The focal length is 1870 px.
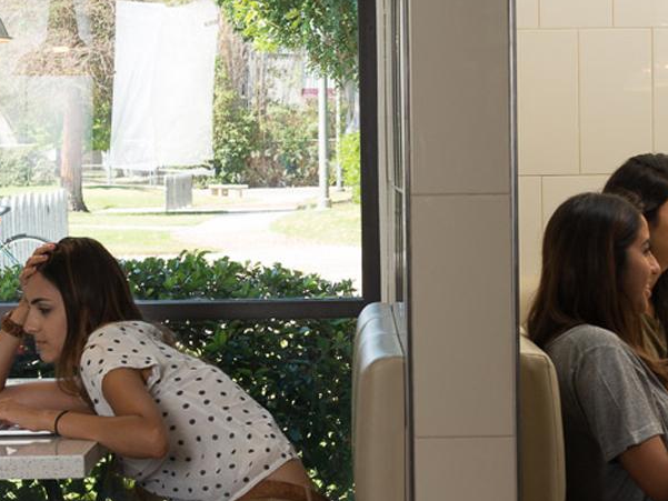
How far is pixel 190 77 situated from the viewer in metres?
4.54

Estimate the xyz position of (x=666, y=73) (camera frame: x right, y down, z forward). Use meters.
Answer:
(0.99, -0.52, 5.51)

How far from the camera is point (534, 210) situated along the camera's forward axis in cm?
550

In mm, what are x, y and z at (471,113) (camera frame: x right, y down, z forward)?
(220, -218, 2966)

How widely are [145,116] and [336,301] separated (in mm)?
647

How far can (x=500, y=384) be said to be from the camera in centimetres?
301

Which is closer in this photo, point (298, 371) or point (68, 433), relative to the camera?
point (68, 433)

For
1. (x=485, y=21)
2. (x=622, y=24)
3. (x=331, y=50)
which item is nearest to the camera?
(x=485, y=21)

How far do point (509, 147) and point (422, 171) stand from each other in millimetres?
144

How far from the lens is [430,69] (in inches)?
116

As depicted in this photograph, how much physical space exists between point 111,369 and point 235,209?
4.39 feet

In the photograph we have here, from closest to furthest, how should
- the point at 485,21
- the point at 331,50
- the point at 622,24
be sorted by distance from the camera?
the point at 485,21, the point at 331,50, the point at 622,24

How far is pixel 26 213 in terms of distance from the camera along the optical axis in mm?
4537

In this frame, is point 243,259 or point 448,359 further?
point 243,259

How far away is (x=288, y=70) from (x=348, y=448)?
0.94 m

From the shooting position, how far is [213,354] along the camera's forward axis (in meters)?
4.53

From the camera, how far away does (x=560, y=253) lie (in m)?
3.37

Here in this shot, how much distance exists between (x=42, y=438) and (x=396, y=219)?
84cm

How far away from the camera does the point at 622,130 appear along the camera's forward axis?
18.1 feet

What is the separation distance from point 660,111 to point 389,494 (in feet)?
8.77

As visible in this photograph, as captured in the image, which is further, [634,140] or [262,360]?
[634,140]

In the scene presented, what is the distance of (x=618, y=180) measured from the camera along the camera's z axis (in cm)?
407

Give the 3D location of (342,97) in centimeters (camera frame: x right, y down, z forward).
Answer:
(2, -37, 454)
